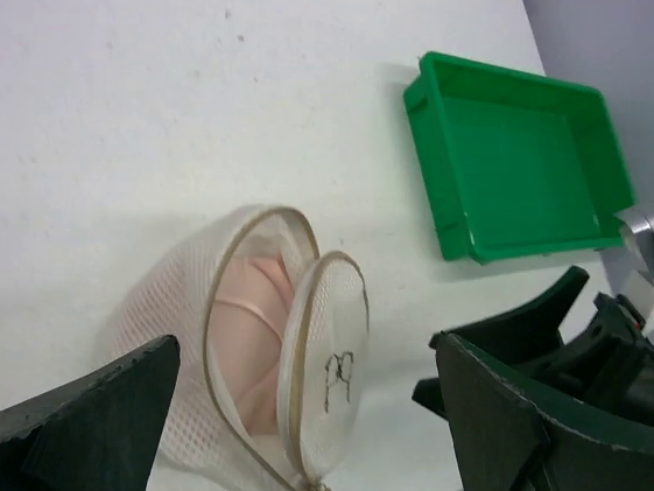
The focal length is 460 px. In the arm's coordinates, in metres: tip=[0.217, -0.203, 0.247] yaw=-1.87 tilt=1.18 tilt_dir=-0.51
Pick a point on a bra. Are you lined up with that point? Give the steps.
Bra: at (248, 345)
Spot straight below the gripper: (183, 377)
Error right in the image: about 0.017 m
Error up in the image: about 0.014 m
Image right, in the arm's axes = (cos(yaw), sin(yaw)) = (cos(-1.87), sin(-1.87)) = (-0.295, -0.956)
Image up, in the arm's axes = (-sin(yaw), cos(yaw)) = (0.956, -0.295)
Move = error right * image right + error up * image up = 0.017 * (-0.295, -0.956) + 0.014 * (0.956, -0.295) = (0.008, -0.020) m
New position = tip + move = (0.217, -0.203) + (0.008, -0.020) = (0.225, -0.223) m
Length of the move = sqrt(0.008^2 + (-0.020)^2) = 0.022 m
Lined up (within 0.02 m)? 0.022 >= 0.02, so no
